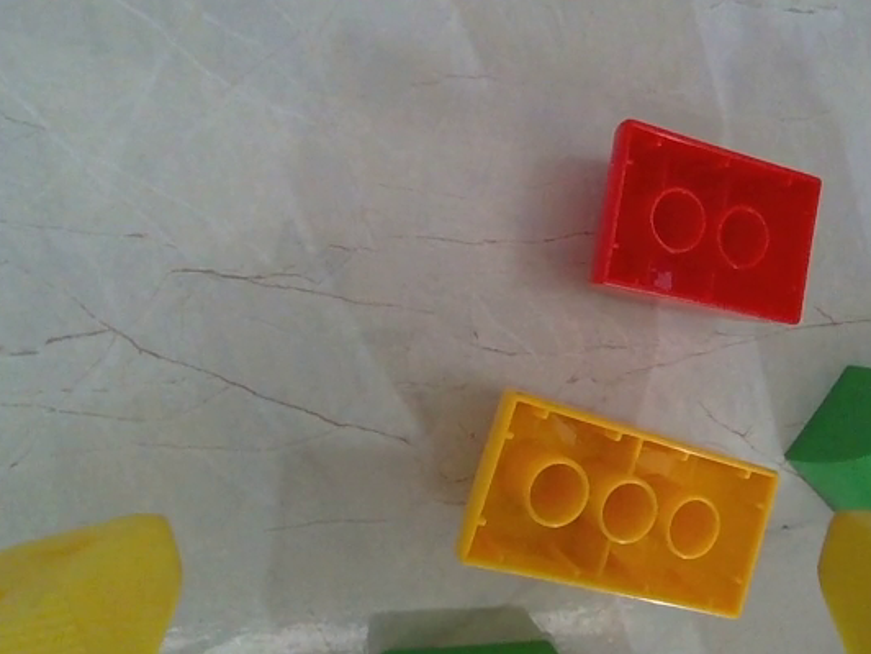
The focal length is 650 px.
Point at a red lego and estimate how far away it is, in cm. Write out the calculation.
Pixel: (708, 225)
Edges: (692, 300), (723, 149)
Span in pixels = √((723 − 692)² + (300 − 149)²) = 154 px
Physical span ≈ 3.0 cm
Distance from the camera = focal length × physical span ÷ span in pixels = 650 × 3.0 ÷ 154 = 12.7 cm
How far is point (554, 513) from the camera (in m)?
0.120
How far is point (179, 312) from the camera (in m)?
0.118
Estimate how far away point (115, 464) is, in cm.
11.5
